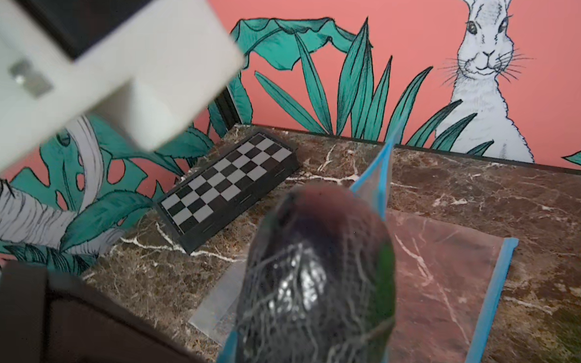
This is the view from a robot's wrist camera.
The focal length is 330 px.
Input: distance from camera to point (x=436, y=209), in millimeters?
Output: 450 mm.
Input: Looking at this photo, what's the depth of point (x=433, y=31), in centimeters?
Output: 46 cm.
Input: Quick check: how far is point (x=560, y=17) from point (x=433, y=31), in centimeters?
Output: 14 cm.
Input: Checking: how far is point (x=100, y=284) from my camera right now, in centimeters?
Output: 53 cm.
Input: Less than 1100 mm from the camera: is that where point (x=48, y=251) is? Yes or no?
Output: Yes.
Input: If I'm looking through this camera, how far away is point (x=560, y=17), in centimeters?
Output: 38 cm.
